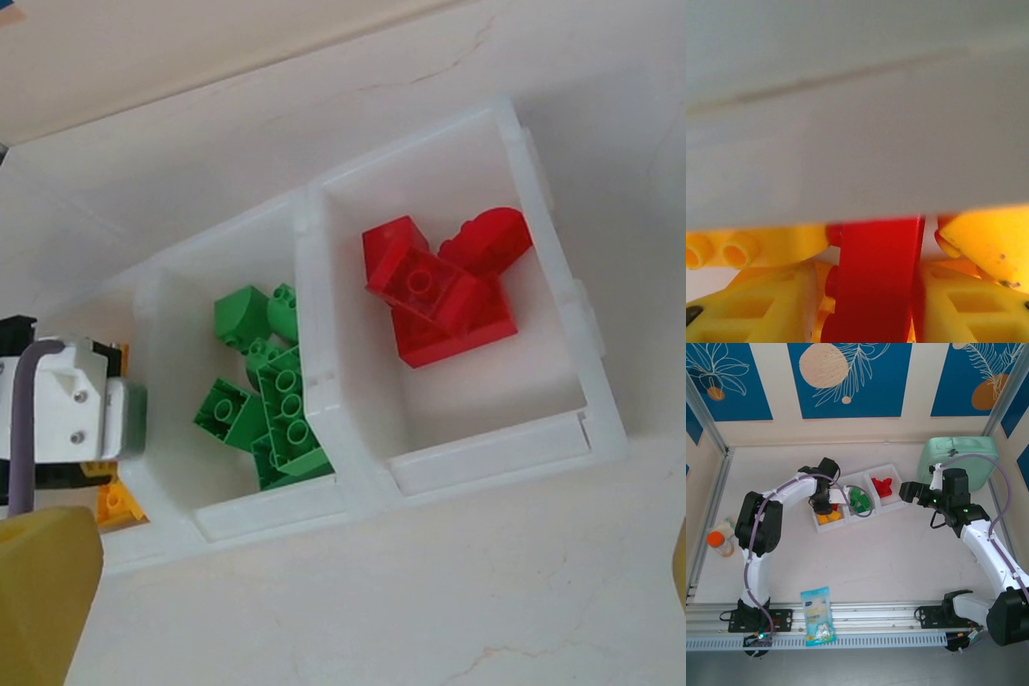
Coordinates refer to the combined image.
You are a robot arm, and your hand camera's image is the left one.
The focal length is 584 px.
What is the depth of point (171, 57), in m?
0.595
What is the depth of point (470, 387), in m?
0.321
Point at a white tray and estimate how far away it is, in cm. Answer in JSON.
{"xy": [501, 472], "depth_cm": 26.0}
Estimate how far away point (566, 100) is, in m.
0.371
